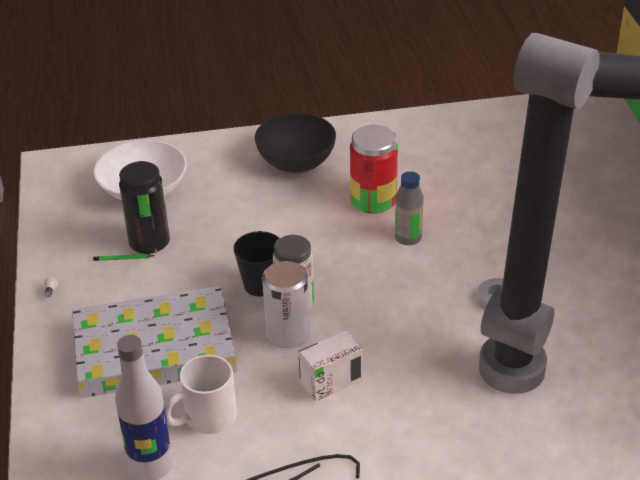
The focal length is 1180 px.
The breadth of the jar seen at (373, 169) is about 0.08 meters.
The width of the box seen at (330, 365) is 0.10 meters.
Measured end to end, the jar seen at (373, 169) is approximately 0.15 meters.
